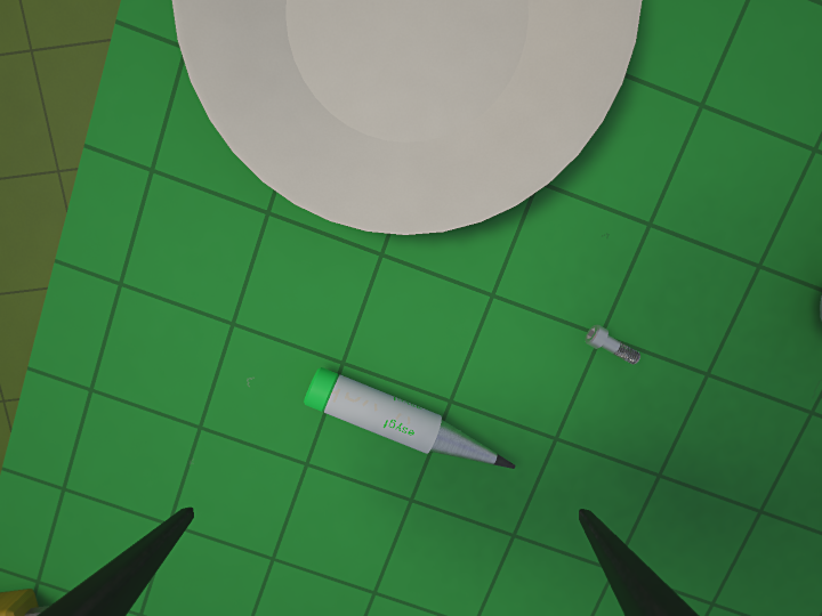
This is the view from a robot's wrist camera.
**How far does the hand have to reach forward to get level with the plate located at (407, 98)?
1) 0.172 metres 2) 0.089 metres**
2

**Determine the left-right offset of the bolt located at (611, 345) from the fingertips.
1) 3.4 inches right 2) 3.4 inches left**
1

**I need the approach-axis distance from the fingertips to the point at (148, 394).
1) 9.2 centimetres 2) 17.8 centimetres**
1

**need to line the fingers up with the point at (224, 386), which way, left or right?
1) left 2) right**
1

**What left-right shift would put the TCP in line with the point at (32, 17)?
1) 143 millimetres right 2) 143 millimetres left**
2

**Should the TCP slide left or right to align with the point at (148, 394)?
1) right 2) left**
2

